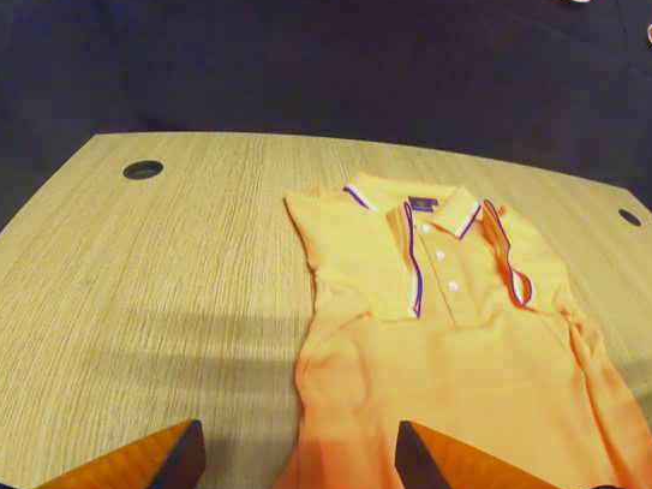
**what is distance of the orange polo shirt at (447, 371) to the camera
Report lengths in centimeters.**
27.3

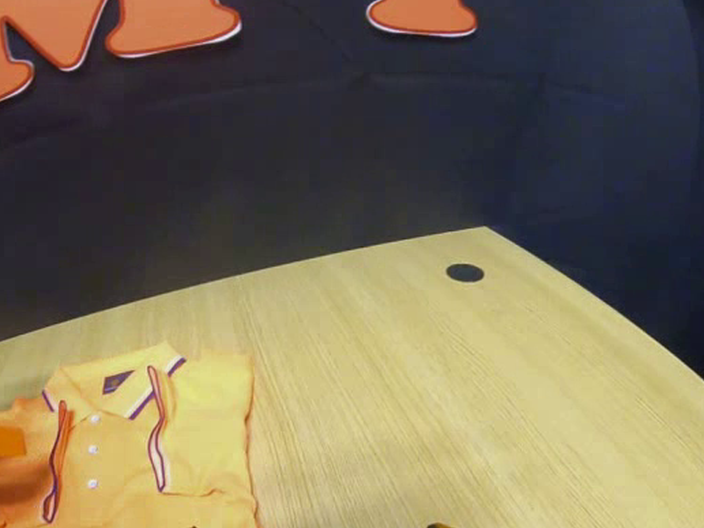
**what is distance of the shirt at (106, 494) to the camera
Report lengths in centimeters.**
25.8

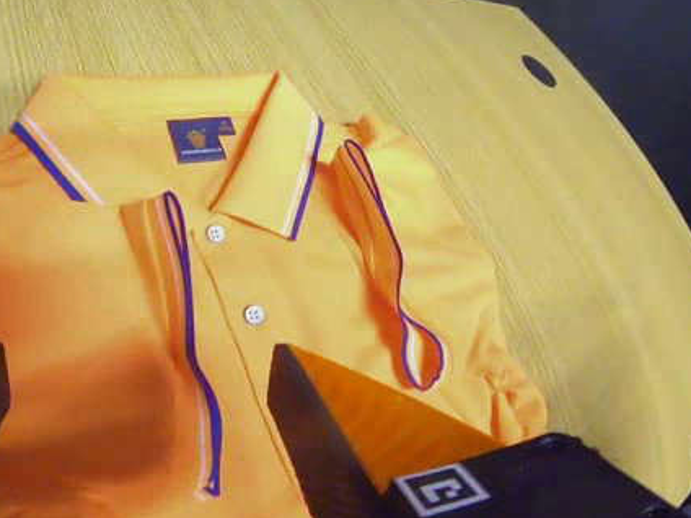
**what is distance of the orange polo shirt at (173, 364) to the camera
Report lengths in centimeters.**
20.5

